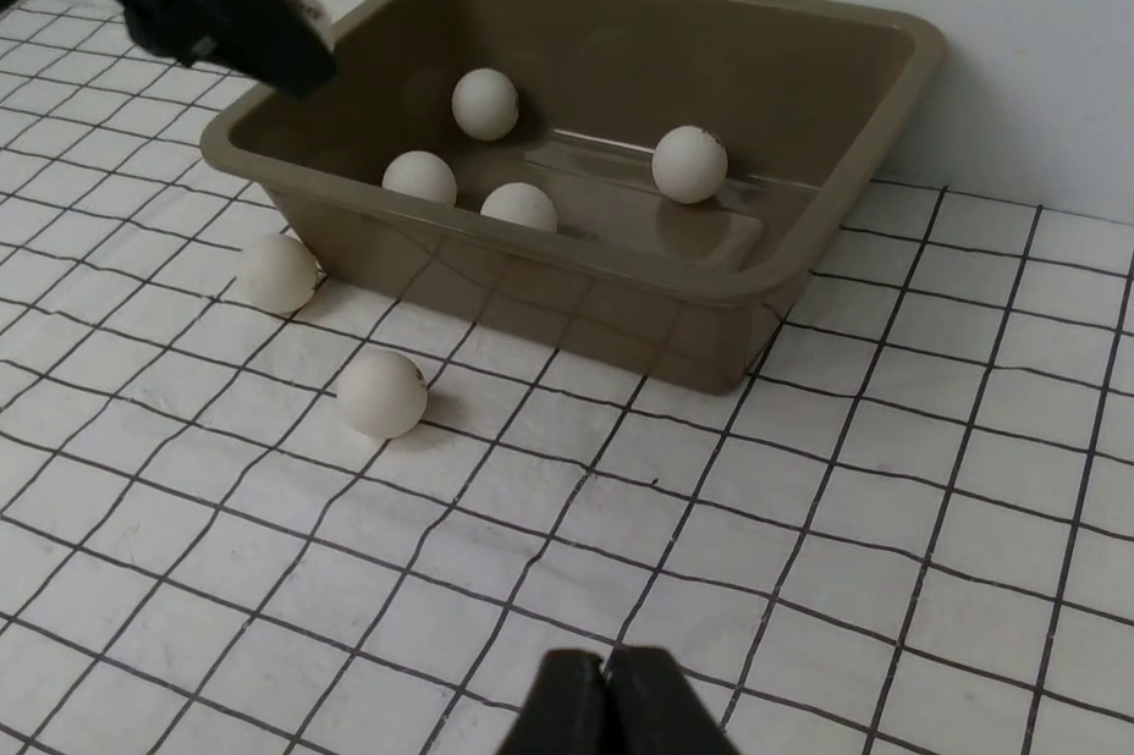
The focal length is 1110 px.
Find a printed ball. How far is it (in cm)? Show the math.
Position in the image: (275, 262)
Edge pixels: (241, 261), (316, 287)
Size in the image = √((316 − 241)² + (287 − 261)²) = 79 px
Actual size ≈ 3.9 cm
Depth = focal length × actual size / size in the image = 1110 × 3.9 / 79 = 54.8 cm
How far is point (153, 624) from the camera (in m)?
0.463
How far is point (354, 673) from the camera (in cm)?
43.6
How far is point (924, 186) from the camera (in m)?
0.609
